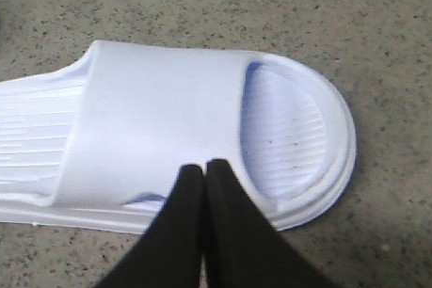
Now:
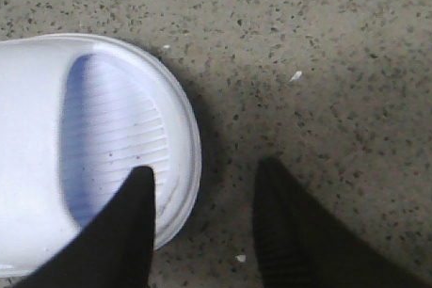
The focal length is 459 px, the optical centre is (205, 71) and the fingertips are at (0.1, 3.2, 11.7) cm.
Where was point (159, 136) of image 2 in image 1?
[316, 127]
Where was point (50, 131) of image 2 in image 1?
[234, 103]
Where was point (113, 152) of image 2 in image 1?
[273, 140]
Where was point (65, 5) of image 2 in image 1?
[234, 36]
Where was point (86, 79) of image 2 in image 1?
[252, 84]
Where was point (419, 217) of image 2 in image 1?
out of view
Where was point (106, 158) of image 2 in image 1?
[267, 145]
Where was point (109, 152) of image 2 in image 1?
[269, 141]
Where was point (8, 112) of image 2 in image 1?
[203, 88]
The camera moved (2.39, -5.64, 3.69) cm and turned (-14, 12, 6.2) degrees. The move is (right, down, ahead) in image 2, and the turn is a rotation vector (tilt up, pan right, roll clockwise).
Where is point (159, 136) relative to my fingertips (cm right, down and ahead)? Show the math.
Match in image 1: (316, 127)
Lens distortion: small
Corrected for the turn = (316, 127) rotated by (14, -12, -6.2) degrees = (217, 7)
Disparity in y = 7 − 136 = -129 px
Pixels from centre = 7 − 71 = -64 px
Depth = (focal length × move down − pixels from centre × move ahead) ÷ disparity = (459 × (-5.64) − (-64) × 3.69) ÷ (-129) = (-2588.76 − (-236.16)) ÷ (-129) = -2352.6 ÷ (-129) = 18.2 cm
Right of the camera = (x − centre x) × depth ÷ focal length = (159 − 205) × 18.2 ÷ 459 = -1.8 cm
Down from the camera = (y − centre y) × depth ÷ focal length = (136 − 71) × 18.2 ÷ 459 = 2.6 cm
Offset = (right, down, depth) − fingertips = (-1.8, 2.6, 18.2) − (0.1, 3.2, 11.7) = (-1.9, -0.6, 6.5) cm
Is that point where the fingertips would close? no
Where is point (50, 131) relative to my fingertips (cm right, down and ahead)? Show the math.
Match in image 1: (234, 103)
Lens distortion: small
Corrected for the turn = (234, 103) rotated by (14, -12, -6.2) degrees = (134, -9)
Disparity in y = -9 − 131 = -140 px
Pixels from centre = -9 − 71 = -80 px
Depth = (focal length × move down − pixels from centre × move ahead) ÷ disparity = (459 × (-5.64) − (-80) × 3.69) ÷ (-140) = (-2588.76 − (-295.2)) ÷ (-140) = -2293.56 ÷ (-140) = 16.4 cm
Right of the camera = (x − centre x) × depth ÷ focal length = (50 − 205) × 16.4 ÷ 459 = -5.5 cm
Down from the camera = (y − centre y) × depth ÷ focal length = (131 − 71) × 16.4 ÷ 459 = 2.1 cm
Offset = (right, down, depth) − fingertips = (-5.5, 2.1, 16.4) − (0.1, 3.2, 11.7) = (-5.6, -1.1, 4.7) cm
Is that point where the fingertips would close? no
